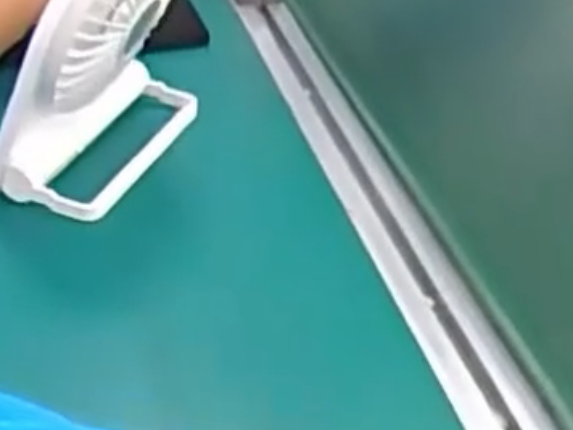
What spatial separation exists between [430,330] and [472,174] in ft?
0.875

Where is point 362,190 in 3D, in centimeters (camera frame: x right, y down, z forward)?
(4.3, -1.4, 67.4)

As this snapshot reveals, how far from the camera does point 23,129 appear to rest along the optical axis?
0.619 metres

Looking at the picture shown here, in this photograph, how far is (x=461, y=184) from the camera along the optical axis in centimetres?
82.3

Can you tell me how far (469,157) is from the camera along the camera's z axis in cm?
82.7

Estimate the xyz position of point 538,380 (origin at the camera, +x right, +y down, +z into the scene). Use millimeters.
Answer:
(114, 76, 545)

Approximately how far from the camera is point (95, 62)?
609 millimetres

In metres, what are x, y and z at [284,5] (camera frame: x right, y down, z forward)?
(-0.002, -0.158, 0.867)

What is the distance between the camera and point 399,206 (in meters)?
0.655

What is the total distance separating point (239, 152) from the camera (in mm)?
709

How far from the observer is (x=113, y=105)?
710 mm

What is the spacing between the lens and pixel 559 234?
78.8 centimetres

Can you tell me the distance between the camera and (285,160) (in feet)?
2.306
